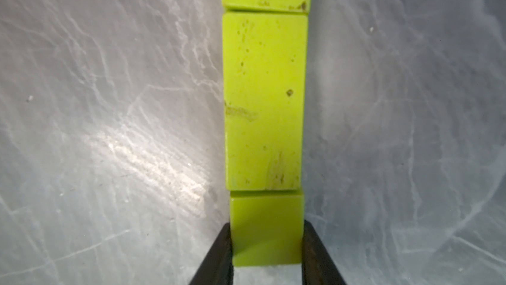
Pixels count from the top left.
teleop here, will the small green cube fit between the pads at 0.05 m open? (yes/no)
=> Yes
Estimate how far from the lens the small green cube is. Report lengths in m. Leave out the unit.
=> 0.080
